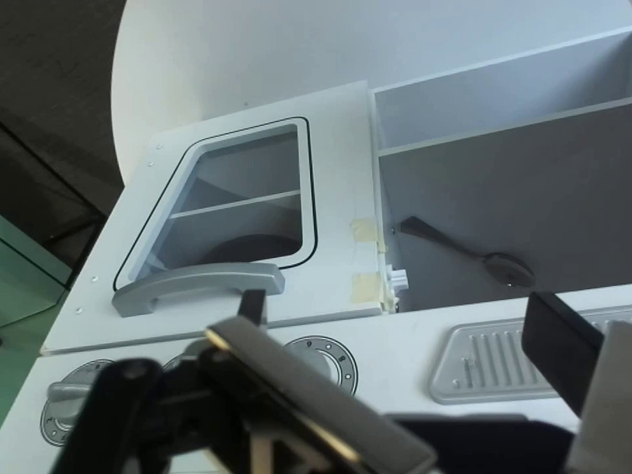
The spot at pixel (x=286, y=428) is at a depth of 9 cm.
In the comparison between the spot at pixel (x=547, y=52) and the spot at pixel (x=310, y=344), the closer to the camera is the spot at pixel (x=310, y=344).
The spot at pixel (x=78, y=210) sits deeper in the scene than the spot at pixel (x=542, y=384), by 145 cm.
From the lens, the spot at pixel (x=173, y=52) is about 55 cm away.
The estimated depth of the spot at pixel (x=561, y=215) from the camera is 45 cm.
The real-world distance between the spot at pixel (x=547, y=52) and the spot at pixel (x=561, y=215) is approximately 15 cm.
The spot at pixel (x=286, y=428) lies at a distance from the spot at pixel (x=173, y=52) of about 54 cm.
